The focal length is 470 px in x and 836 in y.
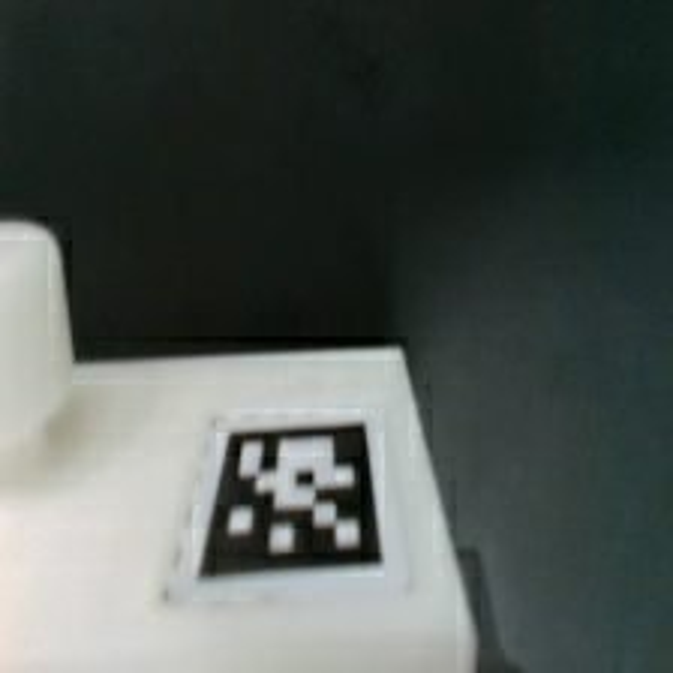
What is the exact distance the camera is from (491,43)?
0.092 m

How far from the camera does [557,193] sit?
0.322 feet

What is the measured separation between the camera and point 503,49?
0.302ft

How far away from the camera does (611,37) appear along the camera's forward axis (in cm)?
9.4

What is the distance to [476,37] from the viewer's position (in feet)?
0.299

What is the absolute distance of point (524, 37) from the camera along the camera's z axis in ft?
0.302
